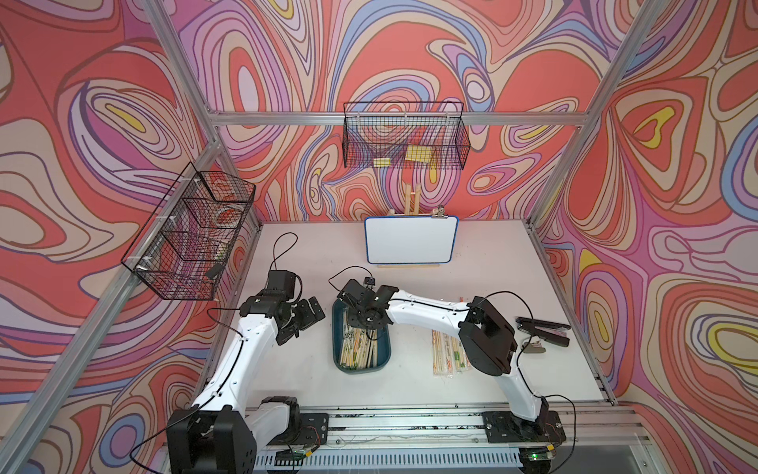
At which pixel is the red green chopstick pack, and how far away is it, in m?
(438, 339), 0.902 m
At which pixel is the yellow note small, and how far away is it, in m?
(385, 162), 0.843 m
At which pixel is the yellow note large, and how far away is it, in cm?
(414, 153), 91.1 cm
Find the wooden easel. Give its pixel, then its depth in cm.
(415, 211), 91.3 cm
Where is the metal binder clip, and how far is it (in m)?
(439, 212), 0.885 m
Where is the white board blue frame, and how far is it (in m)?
(401, 239), 0.964 m
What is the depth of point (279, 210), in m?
1.219
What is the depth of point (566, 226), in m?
1.051
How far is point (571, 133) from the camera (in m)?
0.965
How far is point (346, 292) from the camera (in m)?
0.707
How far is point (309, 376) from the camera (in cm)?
84.8
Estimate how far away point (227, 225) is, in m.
0.834
